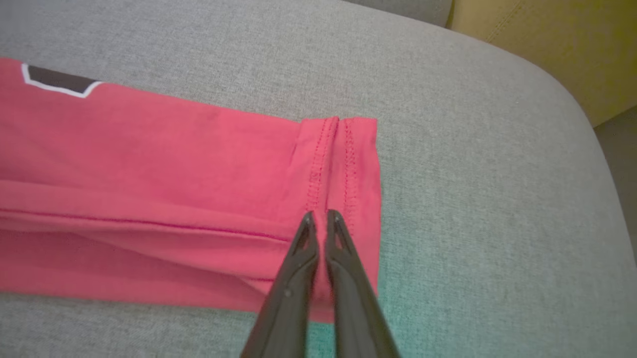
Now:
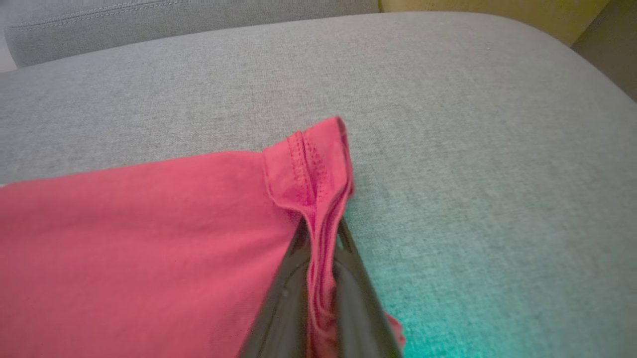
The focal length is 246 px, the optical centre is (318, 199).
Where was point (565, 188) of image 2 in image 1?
[513, 237]
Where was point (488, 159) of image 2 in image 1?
[467, 194]
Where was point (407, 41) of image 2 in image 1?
[453, 69]
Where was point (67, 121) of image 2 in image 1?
[151, 37]
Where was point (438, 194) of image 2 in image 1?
[418, 206]
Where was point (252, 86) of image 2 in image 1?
[310, 64]
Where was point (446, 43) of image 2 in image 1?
[485, 84]
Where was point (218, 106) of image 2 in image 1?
[278, 72]
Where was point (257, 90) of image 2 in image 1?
[313, 70]
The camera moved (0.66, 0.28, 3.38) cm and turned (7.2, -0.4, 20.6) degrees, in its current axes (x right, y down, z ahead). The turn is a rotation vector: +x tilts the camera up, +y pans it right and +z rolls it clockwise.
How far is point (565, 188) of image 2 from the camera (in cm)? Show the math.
In image 1: (513, 237)
Lens distortion: too large to triangulate
Estimated depth ≈ 11.5 cm
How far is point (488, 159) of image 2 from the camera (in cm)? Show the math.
In image 1: (467, 194)
Lens distortion: small
Corrected for the turn = (467, 194) rotated by (-7.2, 0.4, -20.6) degrees = (462, 172)
Disparity in x = 462 - 488 = -26 px
Pixels from centre = 462 - 318 = 144 px
Depth = (focal length · move right - pixels from centre · move ahead) / disparity = (246 · 0.66 - 144 · 3.38) / (-26) = (162.36 - 486.72) / (-26) = -324.36 / (-26) = 12.5 cm
